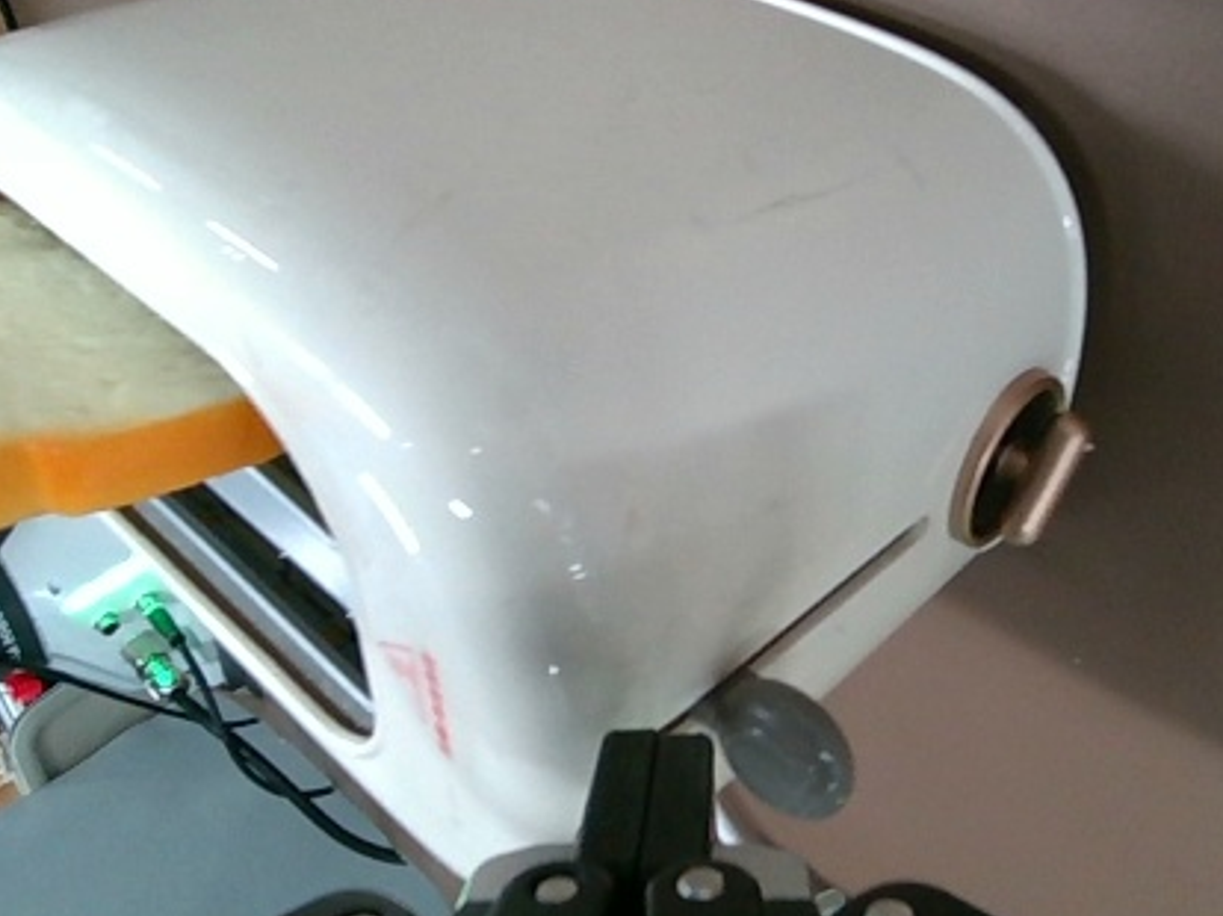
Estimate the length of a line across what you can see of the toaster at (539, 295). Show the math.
True size ≈ 22.0 cm
Edges: (122, 525), (955, 66)
Apparent size = sqrt((955 - 122)^2 + (525 - 66)^2) = 951 px
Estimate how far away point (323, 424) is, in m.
0.16
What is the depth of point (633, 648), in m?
0.17
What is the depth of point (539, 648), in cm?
15.9
